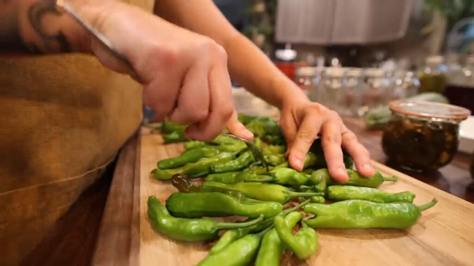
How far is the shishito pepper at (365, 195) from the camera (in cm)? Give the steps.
Endpoints: (326, 192), (415, 195)
Actual size ~ 7.8 cm
Apparent size = sqrt((415 - 326)**2 + (195 - 192)**2) = 89 px
Focal length ~ 410 px
Depth = focal length * actual size / apparent size = 410 * 7.8 / 89 = 35.9 cm
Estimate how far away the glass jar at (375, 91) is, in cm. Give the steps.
Endpoints: (369, 67), (363, 114)
Actual size ~ 9.8 cm
Apparent size = sqrt((369 - 363)**2 + (114 - 67)**2) = 47 px
Depth = focal length * actual size / apparent size = 410 * 9.8 / 47 = 85.5 cm
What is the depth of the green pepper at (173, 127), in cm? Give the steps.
Endpoints: (161, 125), (182, 131)
Actual size ~ 3.2 cm
Apparent size = sqrt((182 - 161)**2 + (131 - 125)**2) = 22 px
Depth = focal length * actual size / apparent size = 410 * 3.2 / 22 = 59.6 cm
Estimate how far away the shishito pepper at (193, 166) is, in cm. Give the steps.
Endpoints: (153, 177), (235, 156)
Actual size ~ 8.5 cm
Apparent size = sqrt((235 - 153)**2 + (177 - 156)**2) = 85 px
Depth = focal length * actual size / apparent size = 410 * 8.5 / 85 = 41.0 cm
